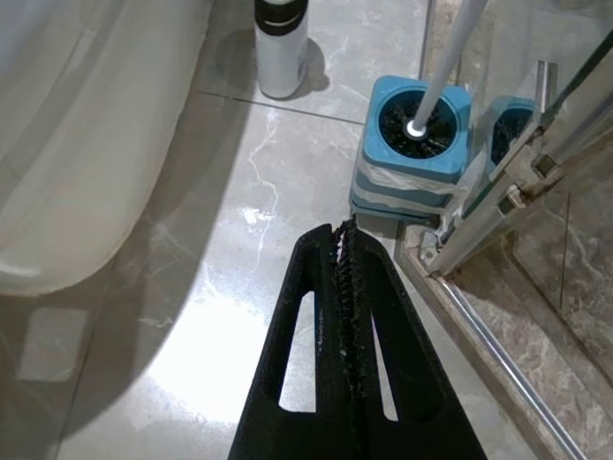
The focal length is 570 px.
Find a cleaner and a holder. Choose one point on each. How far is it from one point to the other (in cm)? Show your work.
Cleaner: pixel (279, 43), depth ≈ 63.3 cm
Holder: pixel (411, 167), depth ≈ 53.7 cm
Difference across the image ≈ 19.8 cm
Depth difference = 63.3 - 53.7 = 9.6 cm
Total distance = sqrt(difference across the image^2 + depth difference^2) = sqrt(19.8^2 + 9.6^2) = 22.0 cm
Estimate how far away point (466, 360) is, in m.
0.64
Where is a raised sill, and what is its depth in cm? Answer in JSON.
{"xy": [552, 432], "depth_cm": 58.0}
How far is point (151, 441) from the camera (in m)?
0.62
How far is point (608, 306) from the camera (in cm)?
63.8
